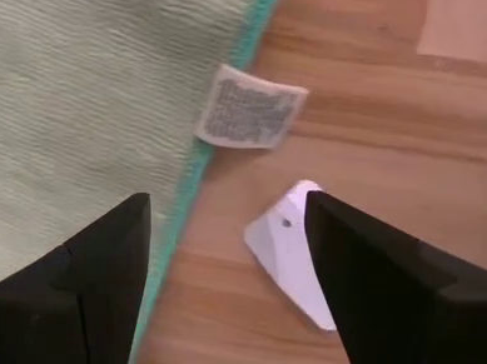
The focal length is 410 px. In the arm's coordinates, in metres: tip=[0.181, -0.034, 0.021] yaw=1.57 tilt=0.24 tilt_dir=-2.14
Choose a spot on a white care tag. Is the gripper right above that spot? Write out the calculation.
White care tag: pixel (254, 105)
Going straight down, the gripper lands at: (244, 169)
Error right in the picture ≈ 0.003 m
Error up in the picture ≈ 0.023 m
Picture right, in the arm's axes = (cos(yaw), sin(yaw)) = (cos(1.57), sin(1.57)) = (0.001, 1.000)
Picture up, in the arm's axes = (-sin(yaw), cos(yaw)) = (-1.000, 0.001)
Move = error right × picture right + error up × picture up = 0.003 × (0.001, 1.000) + 0.023 × (-1.000, 0.001) = (-0.023, 0.003) m
Target = tip + move = (0.181, -0.034) + (-0.023, 0.003) = (0.158, -0.031) m
Length of the move = √((-0.023)² + 0.003²) = 0.023 m
Lined up (within 0.02 m)? 0.023 ≥ 0.02, so no
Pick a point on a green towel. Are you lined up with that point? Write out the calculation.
Green towel: pixel (13, 39)
Going straight down, the gripper lands at: (244, 169)
Error right in the picture ≈ -0.083 m
Error up in the picture ≈ 0.045 m
Picture right, in the arm's axes = (cos(yaw), sin(yaw)) = (cos(1.57), sin(1.57)) = (0.001, 1.000)
Picture up, in the arm's axes = (-sin(yaw), cos(yaw)) = (-1.000, 0.001)
Move = error right × picture right + error up × picture up = -0.083 × (0.001, 1.000) + 0.045 × (-1.000, 0.001) = (-0.045, -0.083) m
Target = tip + move = (0.181, -0.034) + (-0.045, -0.083) = (0.136, -0.117) m
Length of the move = √((-0.045)² + (-0.083)²) = 0.094 m
Lined up (within 0.02 m)? 0.094 ≥ 0.02, so no
